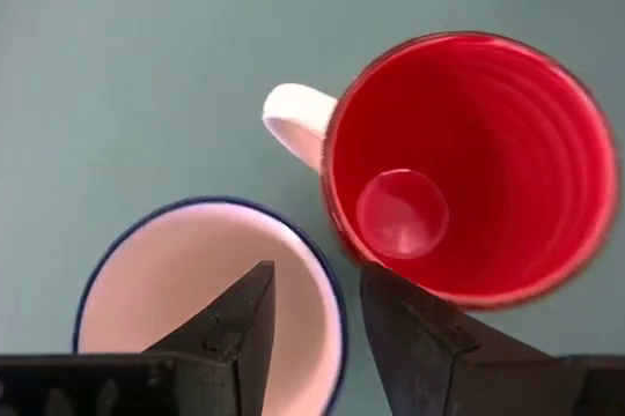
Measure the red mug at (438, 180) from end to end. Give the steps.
Real span ≈ 8.7 cm
Edges: (332, 217), (606, 122)
Span in the image = sqrt((606 - 332)^2 + (217 - 122)^2) = 290 px
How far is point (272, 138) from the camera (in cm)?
23.4
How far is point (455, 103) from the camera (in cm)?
14.8
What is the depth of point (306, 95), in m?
0.145
